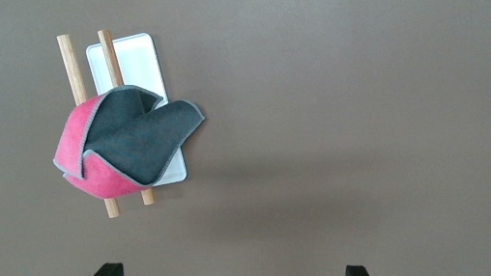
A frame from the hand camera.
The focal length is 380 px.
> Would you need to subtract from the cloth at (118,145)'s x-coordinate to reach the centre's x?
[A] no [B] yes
A
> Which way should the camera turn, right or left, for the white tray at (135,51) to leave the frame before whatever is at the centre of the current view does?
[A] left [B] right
B
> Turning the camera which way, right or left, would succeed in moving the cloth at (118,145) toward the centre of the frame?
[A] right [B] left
B
